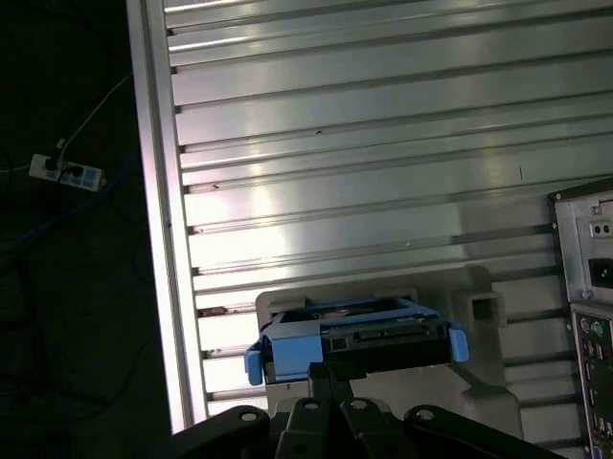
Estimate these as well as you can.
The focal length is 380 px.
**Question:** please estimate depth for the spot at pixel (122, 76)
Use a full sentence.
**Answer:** The estimated depth of the spot at pixel (122, 76) from the camera is 48.7 inches.

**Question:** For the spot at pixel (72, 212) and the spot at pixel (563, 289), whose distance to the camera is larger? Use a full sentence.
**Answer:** Ranking the spot at pixel (72, 212) and the spot at pixel (563, 289) by depth, the farther comes out as the spot at pixel (72, 212).

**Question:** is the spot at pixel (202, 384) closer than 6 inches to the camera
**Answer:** no

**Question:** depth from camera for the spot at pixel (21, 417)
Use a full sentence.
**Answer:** Seen from the camera, the spot at pixel (21, 417) lies at a depth of 47.2 inches.

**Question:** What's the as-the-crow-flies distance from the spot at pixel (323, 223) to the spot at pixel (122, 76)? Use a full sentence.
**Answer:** The 3D distance between the spot at pixel (323, 223) and the spot at pixel (122, 76) comes to 46.8 inches.

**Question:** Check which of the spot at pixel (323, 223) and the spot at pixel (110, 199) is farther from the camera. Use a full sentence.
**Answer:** Between the spot at pixel (323, 223) and the spot at pixel (110, 199), the one lying at greater depth is the spot at pixel (110, 199).

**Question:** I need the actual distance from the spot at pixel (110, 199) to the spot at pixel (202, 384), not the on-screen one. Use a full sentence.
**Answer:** The real-world distance between the spot at pixel (110, 199) and the spot at pixel (202, 384) is approximately 40.9 inches.

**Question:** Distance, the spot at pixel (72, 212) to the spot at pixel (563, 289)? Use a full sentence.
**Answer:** Between the spot at pixel (72, 212) and the spot at pixel (563, 289), the distance is 52.2 inches.

